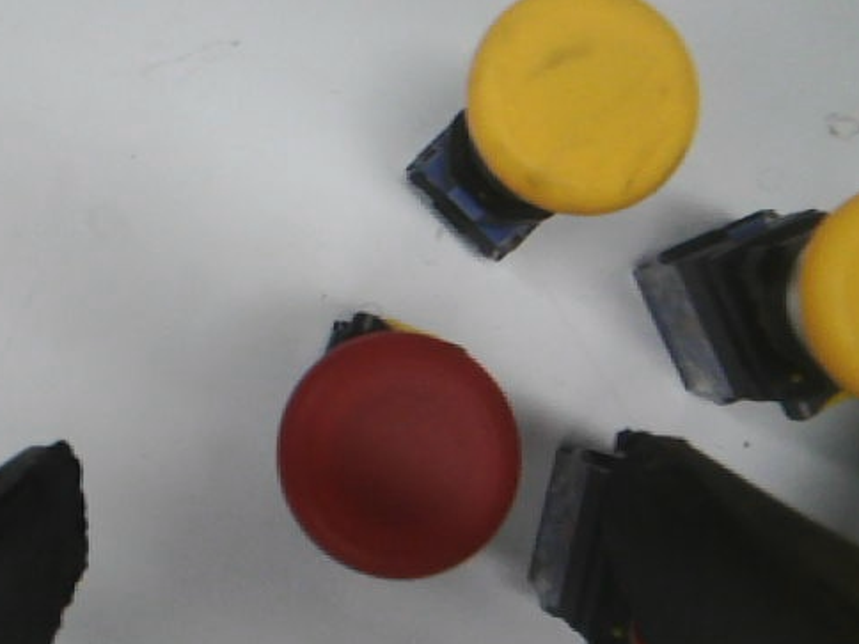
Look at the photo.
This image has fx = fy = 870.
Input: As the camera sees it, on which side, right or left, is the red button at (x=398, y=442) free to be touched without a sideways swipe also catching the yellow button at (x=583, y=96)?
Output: Left
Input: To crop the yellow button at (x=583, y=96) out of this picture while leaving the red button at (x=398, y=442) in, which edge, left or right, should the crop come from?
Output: Right
